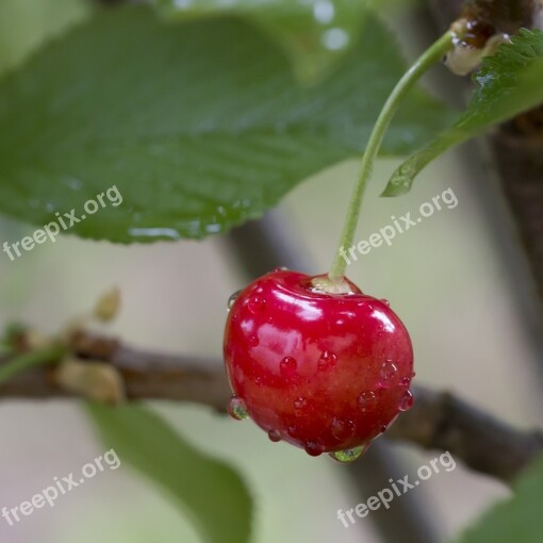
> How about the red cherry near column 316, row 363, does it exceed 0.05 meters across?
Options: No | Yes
No
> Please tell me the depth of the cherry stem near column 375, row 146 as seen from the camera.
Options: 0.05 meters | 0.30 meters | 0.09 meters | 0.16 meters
0.16 meters
